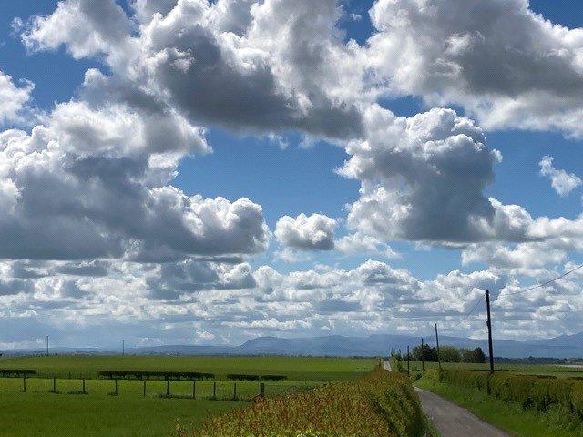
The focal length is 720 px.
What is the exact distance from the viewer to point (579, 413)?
3241 cm

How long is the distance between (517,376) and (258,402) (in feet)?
121

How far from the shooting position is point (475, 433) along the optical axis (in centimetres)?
3506

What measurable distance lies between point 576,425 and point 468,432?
204 inches

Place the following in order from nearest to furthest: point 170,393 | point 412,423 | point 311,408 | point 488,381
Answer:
point 311,408, point 412,423, point 488,381, point 170,393

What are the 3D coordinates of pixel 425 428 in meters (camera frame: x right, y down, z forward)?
(5.41, 8.45, 29.00)

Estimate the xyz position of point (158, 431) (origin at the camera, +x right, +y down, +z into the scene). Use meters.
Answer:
(-6.36, 10.14, 34.34)

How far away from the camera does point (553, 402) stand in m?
36.1

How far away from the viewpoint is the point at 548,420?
3503 centimetres

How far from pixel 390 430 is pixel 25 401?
42.4m

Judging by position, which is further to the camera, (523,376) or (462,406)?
(462,406)

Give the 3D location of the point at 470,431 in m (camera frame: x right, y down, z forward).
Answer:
(9.01, 10.70, 36.25)

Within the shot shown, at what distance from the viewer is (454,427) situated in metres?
37.5

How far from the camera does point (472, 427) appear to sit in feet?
126

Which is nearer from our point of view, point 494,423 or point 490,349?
point 494,423

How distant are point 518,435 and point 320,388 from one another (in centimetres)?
1977

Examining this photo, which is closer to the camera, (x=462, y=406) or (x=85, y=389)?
(x=462, y=406)

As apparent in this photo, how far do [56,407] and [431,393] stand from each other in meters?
41.5

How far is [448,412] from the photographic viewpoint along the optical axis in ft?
156

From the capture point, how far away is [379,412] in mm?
15750

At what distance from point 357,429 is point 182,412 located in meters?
36.1

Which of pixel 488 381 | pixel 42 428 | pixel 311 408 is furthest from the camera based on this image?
pixel 488 381

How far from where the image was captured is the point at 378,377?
27266 millimetres
